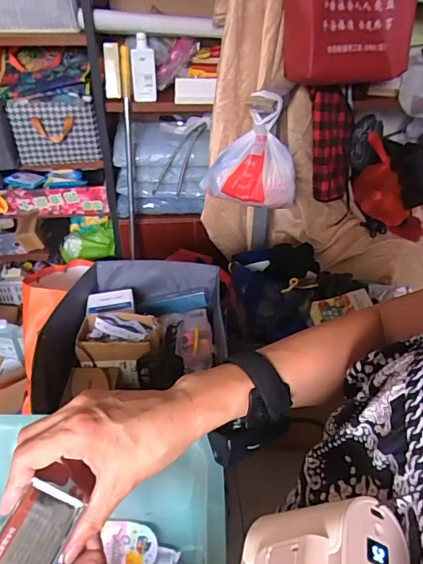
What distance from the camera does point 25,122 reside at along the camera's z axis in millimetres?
1273

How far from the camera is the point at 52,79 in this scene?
127.1 cm

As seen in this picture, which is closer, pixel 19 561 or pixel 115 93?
pixel 19 561

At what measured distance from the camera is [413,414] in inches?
8.70

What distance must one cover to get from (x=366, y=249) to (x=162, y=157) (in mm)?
735

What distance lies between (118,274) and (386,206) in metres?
0.89

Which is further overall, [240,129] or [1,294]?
[1,294]

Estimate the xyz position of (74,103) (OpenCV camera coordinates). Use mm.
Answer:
(-393, -511, 1277)

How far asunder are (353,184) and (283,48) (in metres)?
0.49

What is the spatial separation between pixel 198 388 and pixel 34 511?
0.436ft

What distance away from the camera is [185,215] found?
1563 mm

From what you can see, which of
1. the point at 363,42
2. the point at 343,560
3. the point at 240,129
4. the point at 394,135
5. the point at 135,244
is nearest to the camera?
the point at 343,560

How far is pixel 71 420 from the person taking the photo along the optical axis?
288mm

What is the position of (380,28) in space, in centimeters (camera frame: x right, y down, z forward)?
(44.2, -66.5, 116.8)

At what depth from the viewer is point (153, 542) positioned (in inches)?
25.51

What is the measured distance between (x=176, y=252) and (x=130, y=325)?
0.70 meters

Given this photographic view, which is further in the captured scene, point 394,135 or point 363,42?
point 394,135

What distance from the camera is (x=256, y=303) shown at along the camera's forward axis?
1030 millimetres

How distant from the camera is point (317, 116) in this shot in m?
1.27

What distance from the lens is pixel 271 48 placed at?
117.8 centimetres

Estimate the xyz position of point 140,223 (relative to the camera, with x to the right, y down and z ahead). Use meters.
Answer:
(-0.244, -0.201, 1.531)

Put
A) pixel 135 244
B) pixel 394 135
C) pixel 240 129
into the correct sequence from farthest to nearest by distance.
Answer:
pixel 394 135, pixel 135 244, pixel 240 129

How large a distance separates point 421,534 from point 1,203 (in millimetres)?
1489
